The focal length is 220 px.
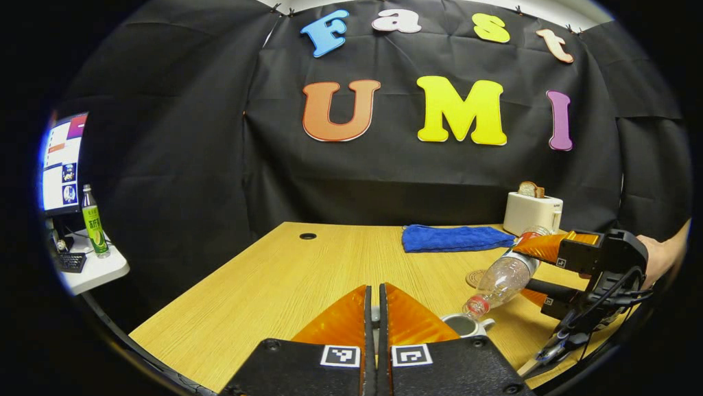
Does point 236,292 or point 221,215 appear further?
point 221,215

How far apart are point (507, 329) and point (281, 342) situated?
1.064 feet

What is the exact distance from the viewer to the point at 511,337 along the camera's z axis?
0.18m

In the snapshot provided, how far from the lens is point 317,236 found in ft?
2.17

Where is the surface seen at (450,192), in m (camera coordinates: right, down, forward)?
(0.347, -0.021, 0.710)

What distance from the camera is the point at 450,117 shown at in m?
0.68

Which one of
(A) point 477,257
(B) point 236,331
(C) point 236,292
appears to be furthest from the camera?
(A) point 477,257

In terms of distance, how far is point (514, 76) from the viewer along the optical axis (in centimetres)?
58.1

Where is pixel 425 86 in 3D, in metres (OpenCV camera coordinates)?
(0.266, -0.479, 0.690)

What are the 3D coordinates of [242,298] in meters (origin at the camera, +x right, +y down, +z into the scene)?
(-0.197, 0.197, 0.314)

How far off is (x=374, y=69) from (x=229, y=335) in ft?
3.27

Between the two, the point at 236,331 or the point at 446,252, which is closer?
the point at 236,331

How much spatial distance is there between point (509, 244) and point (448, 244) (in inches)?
8.01

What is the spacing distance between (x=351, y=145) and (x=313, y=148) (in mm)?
144

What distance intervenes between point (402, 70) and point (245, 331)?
0.98 metres

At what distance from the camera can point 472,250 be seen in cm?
51.4

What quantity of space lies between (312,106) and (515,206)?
0.86 metres

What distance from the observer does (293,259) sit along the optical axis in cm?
49.2

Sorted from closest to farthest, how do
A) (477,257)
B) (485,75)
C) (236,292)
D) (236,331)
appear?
(236,331), (236,292), (477,257), (485,75)

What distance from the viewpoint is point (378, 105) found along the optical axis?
74.3 cm

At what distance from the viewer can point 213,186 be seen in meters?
0.72

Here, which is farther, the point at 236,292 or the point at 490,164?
the point at 490,164

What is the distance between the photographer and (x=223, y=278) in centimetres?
36.8
